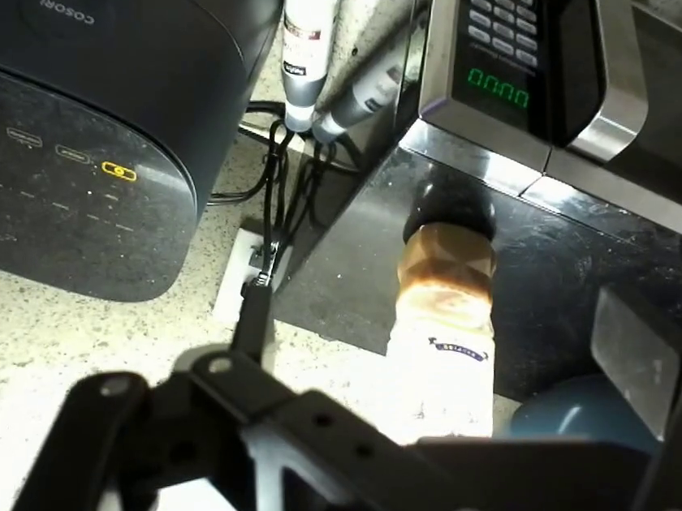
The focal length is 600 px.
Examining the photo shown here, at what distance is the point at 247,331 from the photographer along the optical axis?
0.429ft

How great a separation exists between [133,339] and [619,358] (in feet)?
2.758

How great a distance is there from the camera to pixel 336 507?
82 millimetres

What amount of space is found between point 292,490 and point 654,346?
0.289 feet

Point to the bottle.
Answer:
(446, 265)

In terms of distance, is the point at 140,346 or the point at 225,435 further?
the point at 140,346

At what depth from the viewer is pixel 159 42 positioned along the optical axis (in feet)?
1.508

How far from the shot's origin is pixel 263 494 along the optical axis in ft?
0.322

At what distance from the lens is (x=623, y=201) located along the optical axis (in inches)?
13.62

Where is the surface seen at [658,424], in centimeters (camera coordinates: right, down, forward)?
(6.9, 3.7, 13.2)

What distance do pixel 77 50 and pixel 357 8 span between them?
312mm

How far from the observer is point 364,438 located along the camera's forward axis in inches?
3.50

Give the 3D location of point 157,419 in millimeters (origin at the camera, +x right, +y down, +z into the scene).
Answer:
(-34, 30, 109)

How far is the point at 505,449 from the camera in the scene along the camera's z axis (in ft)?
0.317

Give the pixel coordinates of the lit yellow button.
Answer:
[119,171]

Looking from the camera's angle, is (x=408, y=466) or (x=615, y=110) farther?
(x=615, y=110)

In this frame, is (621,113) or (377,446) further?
(621,113)

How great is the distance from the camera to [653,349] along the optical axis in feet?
0.441

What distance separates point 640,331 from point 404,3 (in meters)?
0.550

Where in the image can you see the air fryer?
(15, 225)
